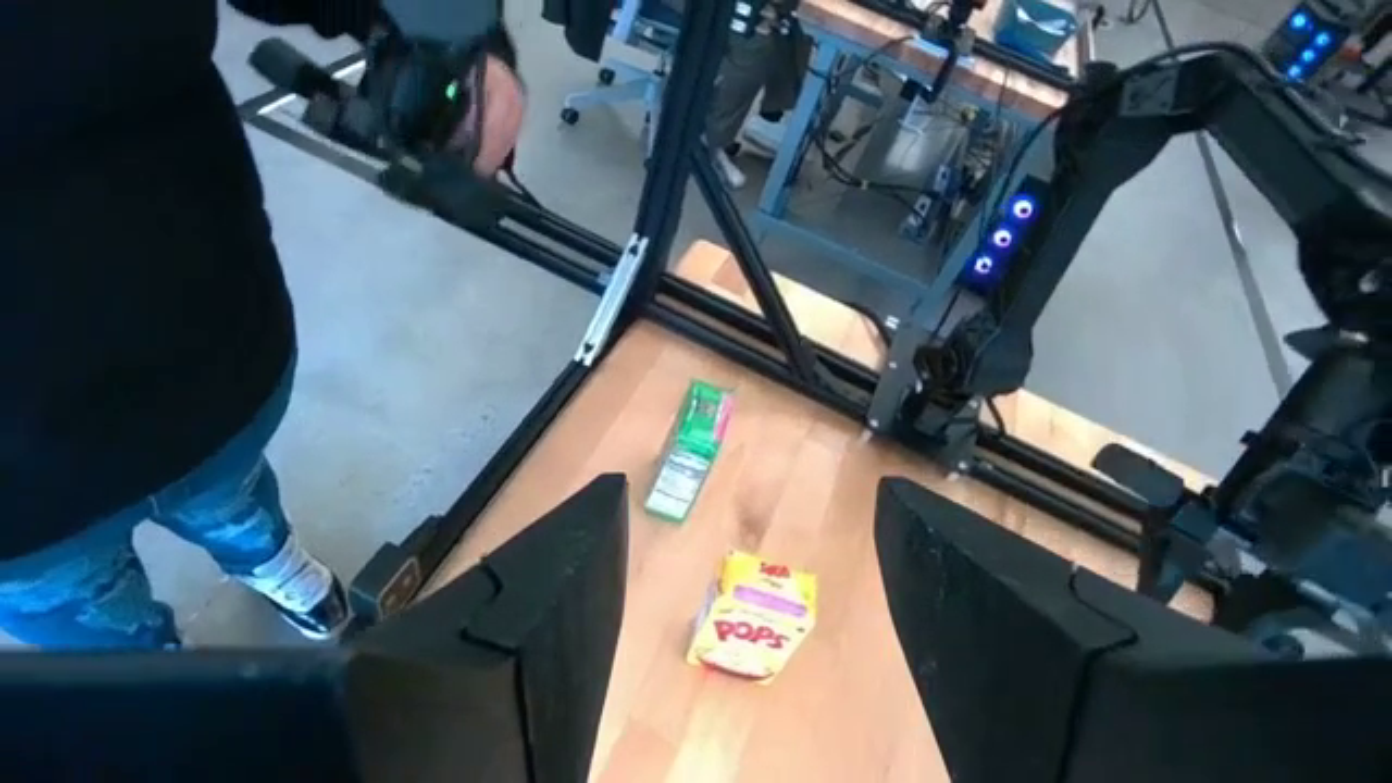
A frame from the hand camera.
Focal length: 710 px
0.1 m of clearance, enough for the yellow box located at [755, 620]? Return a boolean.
true
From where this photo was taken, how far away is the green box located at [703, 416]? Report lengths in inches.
Roughly 23.7 in.
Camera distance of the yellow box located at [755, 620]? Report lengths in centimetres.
Estimated at 51.8 cm.
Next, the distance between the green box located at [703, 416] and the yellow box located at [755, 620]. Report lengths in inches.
The distance is about 6.8 in.
